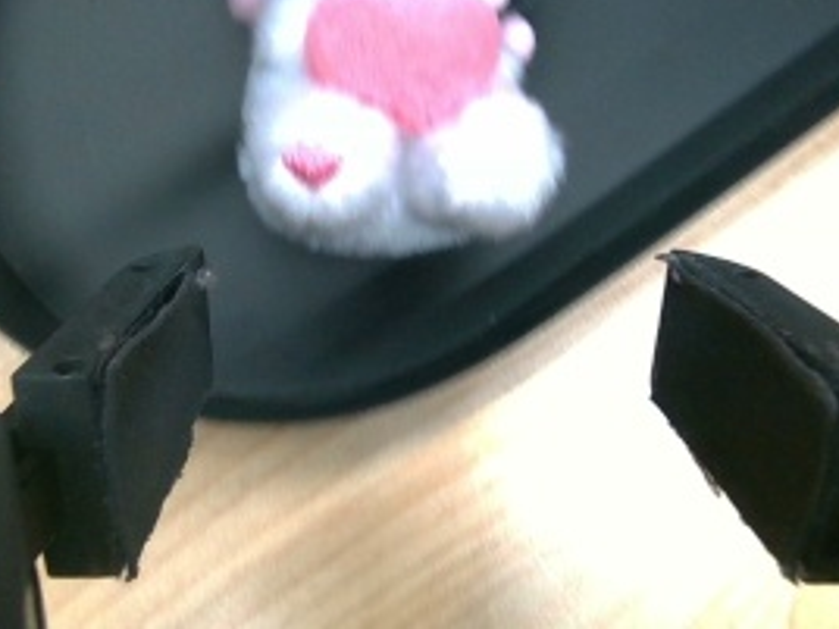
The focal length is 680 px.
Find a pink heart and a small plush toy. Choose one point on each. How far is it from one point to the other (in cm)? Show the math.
Pink heart: pixel (405, 42), depth ≈ 11.0 cm
Small plush toy: pixel (405, 145), depth ≈ 11.1 cm
Difference in the image plane ≈ 1.7 cm
Depth difference = 11.1 − 11.0 = 0.1 cm
Distance = √(difference in the image plane² + depth difference²) = √(1.7² + 0.1²) = 1.7 cm
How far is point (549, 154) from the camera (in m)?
0.111
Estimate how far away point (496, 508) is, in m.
0.149
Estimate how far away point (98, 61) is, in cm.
15.5
